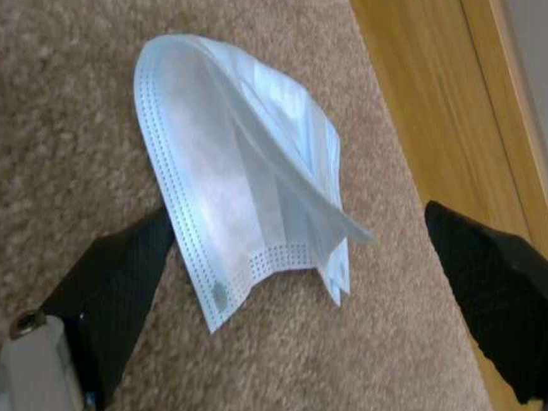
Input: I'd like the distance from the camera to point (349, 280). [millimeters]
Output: 192 mm
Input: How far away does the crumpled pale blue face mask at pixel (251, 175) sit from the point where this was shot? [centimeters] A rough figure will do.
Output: 14 cm
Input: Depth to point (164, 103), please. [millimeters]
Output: 117 mm
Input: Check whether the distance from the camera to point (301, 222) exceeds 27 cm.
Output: no
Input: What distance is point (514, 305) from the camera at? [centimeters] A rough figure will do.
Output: 8 cm
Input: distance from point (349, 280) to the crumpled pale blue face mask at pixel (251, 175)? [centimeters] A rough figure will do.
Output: 9 cm
